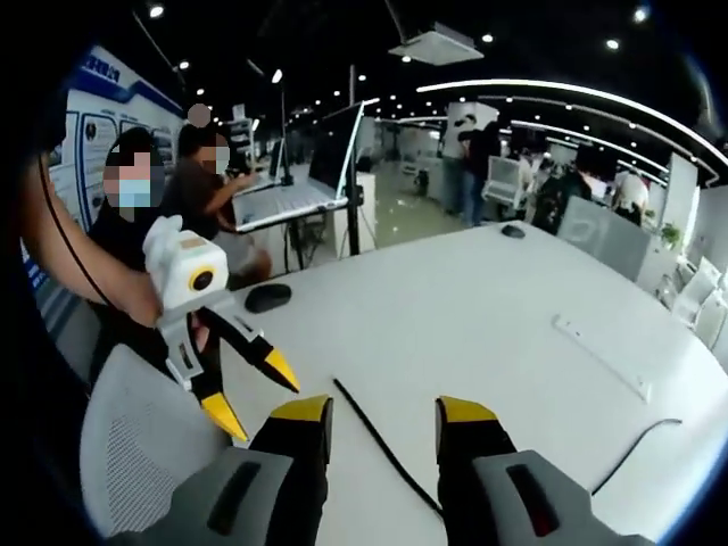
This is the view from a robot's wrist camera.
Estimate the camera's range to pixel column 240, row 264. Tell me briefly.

Looks like 1080 millimeters.

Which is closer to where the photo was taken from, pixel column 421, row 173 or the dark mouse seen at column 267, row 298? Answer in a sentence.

That would be the dark mouse seen at column 267, row 298.

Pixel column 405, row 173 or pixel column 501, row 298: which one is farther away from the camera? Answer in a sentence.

Pixel column 405, row 173 is deeper.

